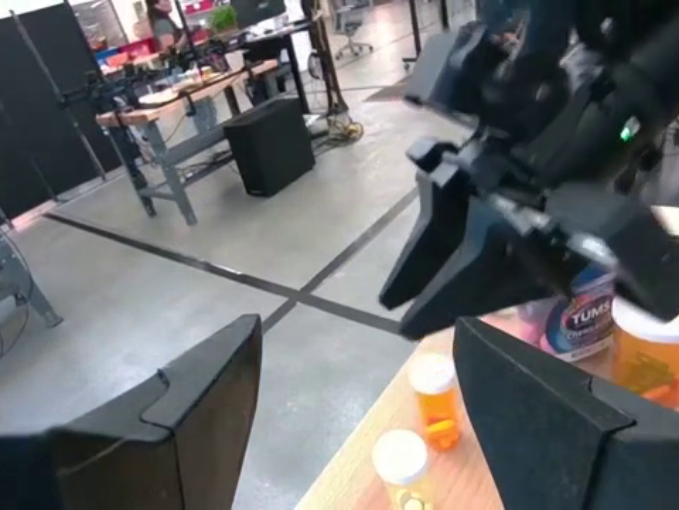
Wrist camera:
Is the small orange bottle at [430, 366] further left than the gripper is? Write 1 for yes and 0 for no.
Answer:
0
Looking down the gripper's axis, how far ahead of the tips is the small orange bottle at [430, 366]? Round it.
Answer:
14 centimetres
